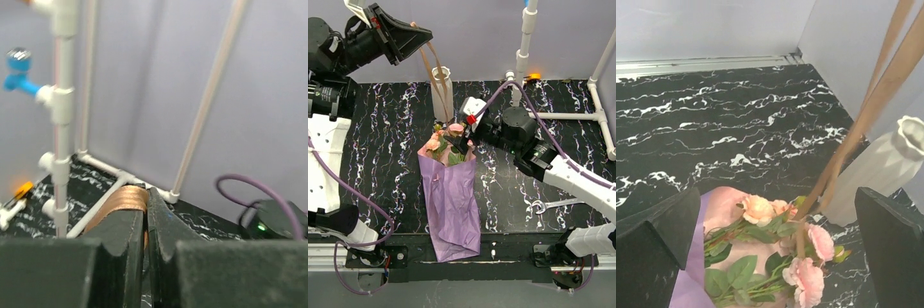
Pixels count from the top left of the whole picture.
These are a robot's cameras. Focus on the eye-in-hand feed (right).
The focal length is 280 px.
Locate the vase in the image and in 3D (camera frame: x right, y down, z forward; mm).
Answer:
[886,168], at (166, 21, 388)

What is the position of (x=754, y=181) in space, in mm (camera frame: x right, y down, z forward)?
(-28, 54, 535)

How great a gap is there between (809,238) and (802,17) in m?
0.638

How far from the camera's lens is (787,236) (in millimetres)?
452

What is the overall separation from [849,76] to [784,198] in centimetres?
38.6

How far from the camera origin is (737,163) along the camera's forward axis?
1.796ft

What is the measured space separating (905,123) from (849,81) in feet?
1.195

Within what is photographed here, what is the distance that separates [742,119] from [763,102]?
80 mm

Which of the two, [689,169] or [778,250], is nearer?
[778,250]

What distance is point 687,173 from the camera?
50.5 centimetres

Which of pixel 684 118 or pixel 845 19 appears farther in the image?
pixel 845 19

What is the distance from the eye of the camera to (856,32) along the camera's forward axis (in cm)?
67.2

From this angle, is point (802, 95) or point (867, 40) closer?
point (867, 40)

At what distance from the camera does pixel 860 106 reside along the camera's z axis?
2.319 ft

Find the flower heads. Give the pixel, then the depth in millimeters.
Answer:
(821, 242), 429 millimeters

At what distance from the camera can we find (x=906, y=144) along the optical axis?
355 millimetres

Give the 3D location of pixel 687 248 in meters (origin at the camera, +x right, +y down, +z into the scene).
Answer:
(-0.039, 0.044, 0.130)

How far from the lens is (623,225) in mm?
95

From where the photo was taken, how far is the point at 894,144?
1.228 feet
